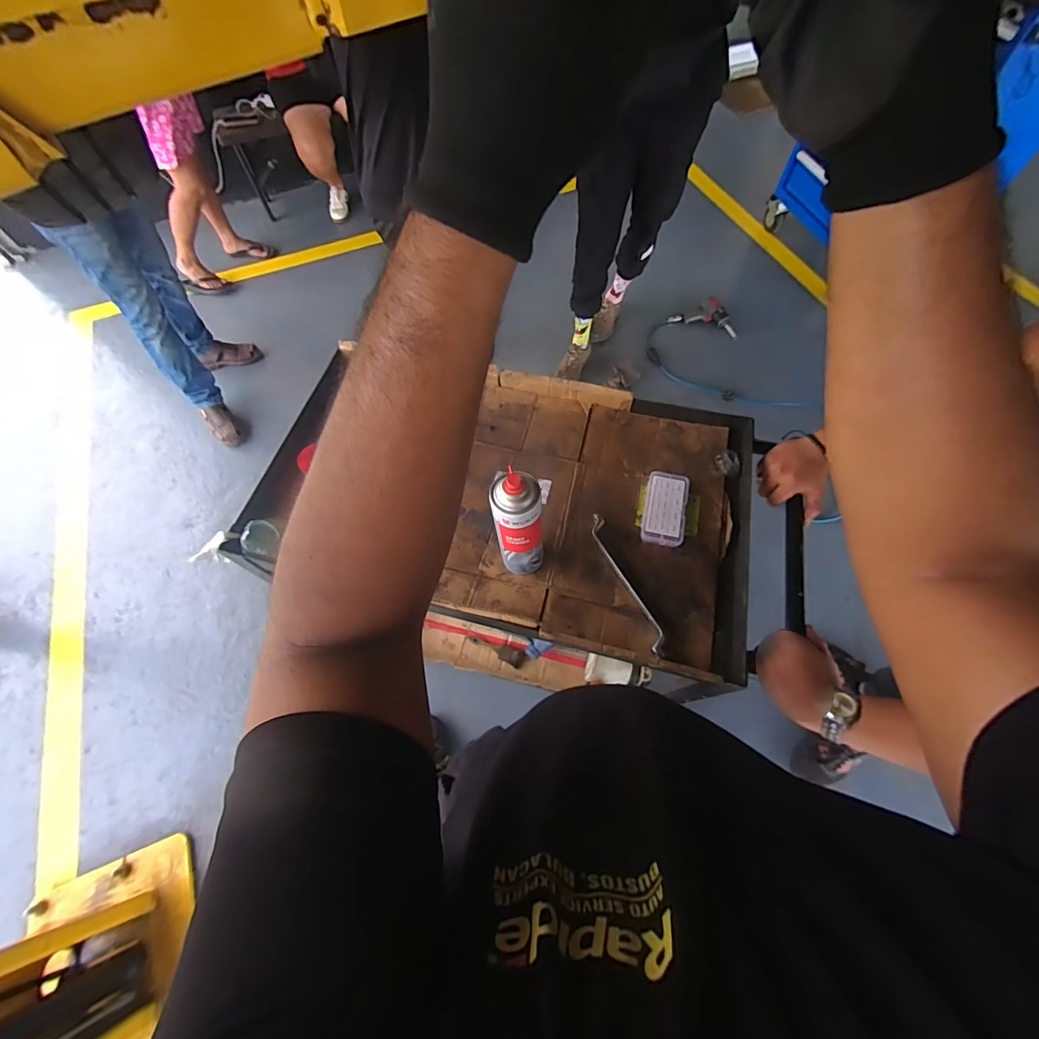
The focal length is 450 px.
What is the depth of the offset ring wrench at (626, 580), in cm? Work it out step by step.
Opposite edges: (593, 516), (663, 652)
Actual size across the line of sight ≈ 23.6 cm
Apparent size = √((663 − 593)² + (652 − 516)²) = 153 px
Distance = focal length × actual size ÷ apparent size = 450 × 23.6 ÷ 153 = 69.4 cm
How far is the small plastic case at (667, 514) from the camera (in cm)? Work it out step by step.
Opposite edges: (669, 473), (659, 546)
Actual size across the line of sight ≈ 12.1 cm
Apparent size = √((669 − 659)² + (546 − 473)²) = 74 px
Distance = focal length × actual size ÷ apparent size = 450 × 12.1 ÷ 74 = 73.6 cm
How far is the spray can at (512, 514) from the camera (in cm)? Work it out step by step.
Opposite edges: (513, 470), (513, 574)
Actual size across the line of sight ≈ 14.5 cm
Apparent size = 574 − 470 = 104 px
Distance = focal length × actual size ÷ apparent size = 450 × 14.5 ÷ 104 = 62.7 cm
